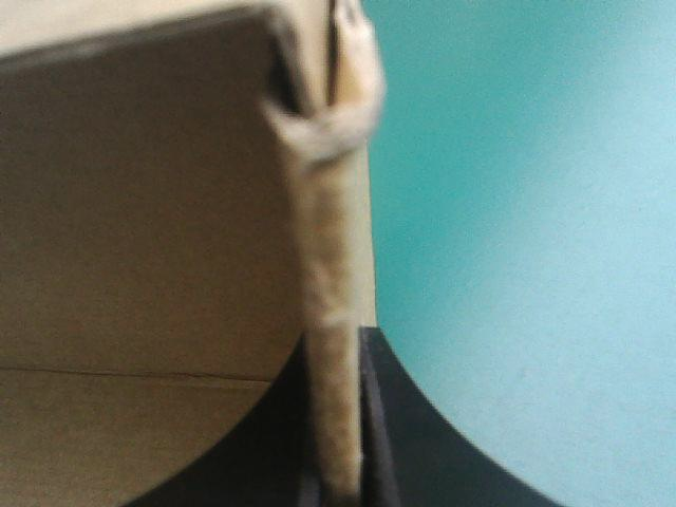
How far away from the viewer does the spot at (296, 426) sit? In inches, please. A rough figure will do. 3
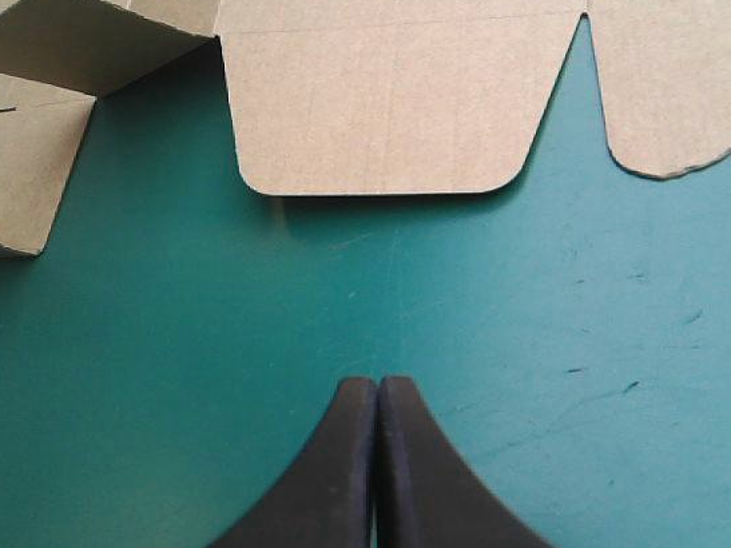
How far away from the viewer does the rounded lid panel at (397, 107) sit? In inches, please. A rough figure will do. 12
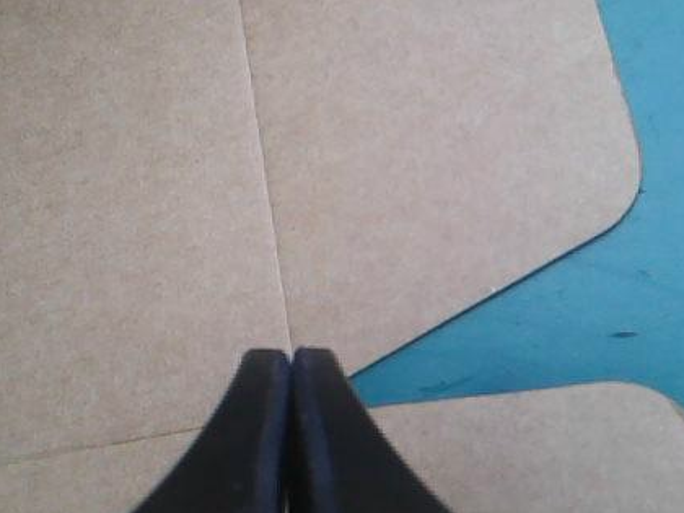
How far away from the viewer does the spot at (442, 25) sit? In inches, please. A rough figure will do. 9
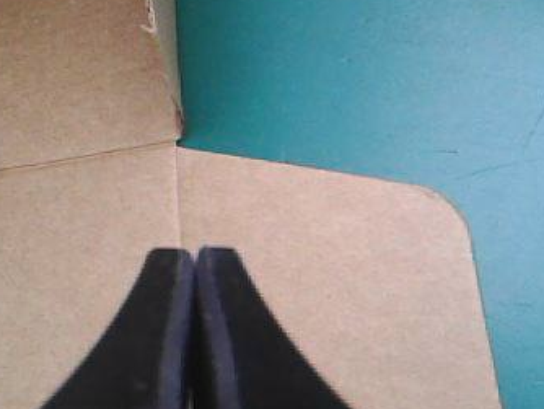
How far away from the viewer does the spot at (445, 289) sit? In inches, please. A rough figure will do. 10
